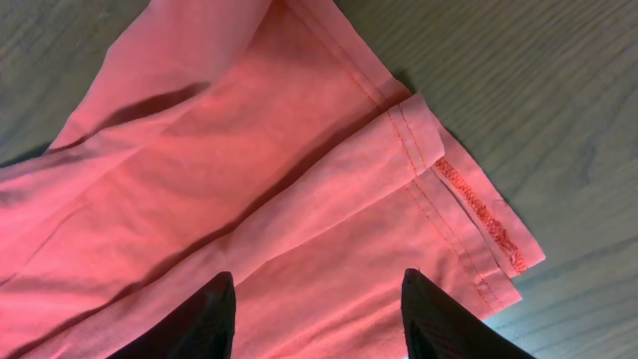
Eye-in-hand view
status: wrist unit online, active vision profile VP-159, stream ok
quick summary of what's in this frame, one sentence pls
A coral-red piece of fabric with stitched hems lies rumpled and folded on a dark wood-grained surface, with two black gripper fingers at the bottom edge.
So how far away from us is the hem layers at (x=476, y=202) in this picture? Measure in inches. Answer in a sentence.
From the viewpoint of this photo, the hem layers at (x=476, y=202) is 7.7 inches away.
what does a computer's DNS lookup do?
It translates a domain name into an IP address.
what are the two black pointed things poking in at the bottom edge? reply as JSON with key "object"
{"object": "gripper fingers"}
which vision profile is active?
Vision profile VP-159
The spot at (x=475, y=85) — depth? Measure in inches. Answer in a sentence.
The depth of the spot at (x=475, y=85) is 7.1 inches.
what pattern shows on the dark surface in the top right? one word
Woodgrain
